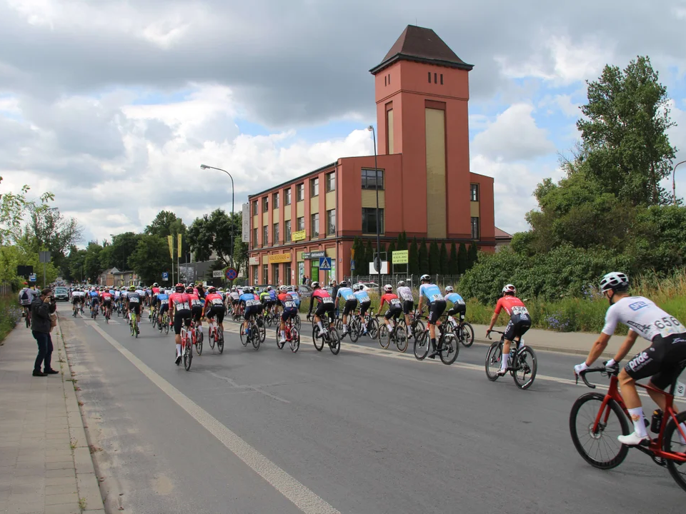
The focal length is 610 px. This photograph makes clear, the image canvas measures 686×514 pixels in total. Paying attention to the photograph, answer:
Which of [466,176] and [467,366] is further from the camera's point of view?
[466,176]

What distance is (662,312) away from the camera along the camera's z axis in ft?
16.1

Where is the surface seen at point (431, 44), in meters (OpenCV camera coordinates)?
(8.31, -20.04, 57.69)

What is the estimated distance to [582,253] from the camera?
22833mm

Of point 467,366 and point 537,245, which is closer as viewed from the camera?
point 467,366

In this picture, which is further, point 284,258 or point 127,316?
point 284,258

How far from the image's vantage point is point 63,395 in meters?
9.25

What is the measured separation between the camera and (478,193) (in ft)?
198

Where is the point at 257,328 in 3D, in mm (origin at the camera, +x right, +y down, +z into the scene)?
(-2361, 1964, 16820)

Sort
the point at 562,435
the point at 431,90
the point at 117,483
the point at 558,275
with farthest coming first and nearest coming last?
the point at 431,90, the point at 558,275, the point at 562,435, the point at 117,483

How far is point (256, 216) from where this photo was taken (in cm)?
7239

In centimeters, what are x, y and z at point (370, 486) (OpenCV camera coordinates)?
(23, 190, 506)

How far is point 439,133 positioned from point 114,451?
5378cm

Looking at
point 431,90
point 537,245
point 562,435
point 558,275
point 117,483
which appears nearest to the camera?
point 117,483

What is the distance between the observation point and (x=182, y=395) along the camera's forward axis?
955cm

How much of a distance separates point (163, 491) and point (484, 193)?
58.0 metres

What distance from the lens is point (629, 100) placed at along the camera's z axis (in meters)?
43.5

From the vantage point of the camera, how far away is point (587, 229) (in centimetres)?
3484

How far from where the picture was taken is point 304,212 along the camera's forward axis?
5991 centimetres

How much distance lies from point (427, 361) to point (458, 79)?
1951 inches

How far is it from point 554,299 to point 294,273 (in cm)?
4116

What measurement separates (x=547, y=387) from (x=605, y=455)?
4359 millimetres

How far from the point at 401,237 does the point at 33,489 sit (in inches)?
1933
